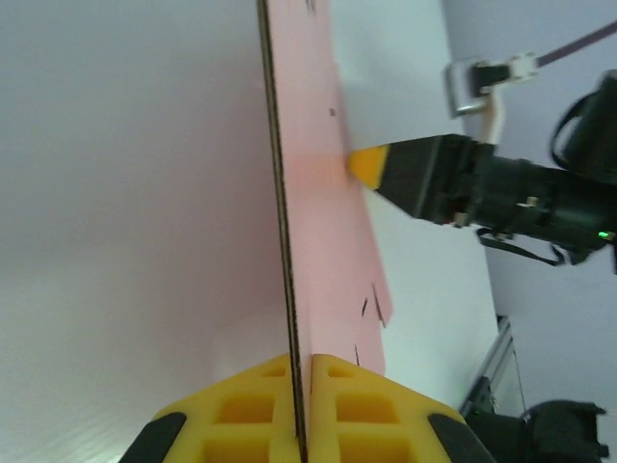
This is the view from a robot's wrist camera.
<question>Point (288, 427) — depth?
[1] 5.9 cm
[2] 3.8 cm
[3] 2.5 cm</question>
<answer>1</answer>
<question>Point (258, 222) — depth?
[1] 25.7 cm
[2] 14.5 cm</question>
<answer>1</answer>
<question>Point (29, 73) — depth?
[1] 8.1 cm
[2] 16.1 cm
[3] 31.9 cm
[4] 63.3 cm</question>
<answer>2</answer>
<question>Point (559, 136) — depth?
[1] 12.9 cm
[2] 28.2 cm</question>
<answer>2</answer>
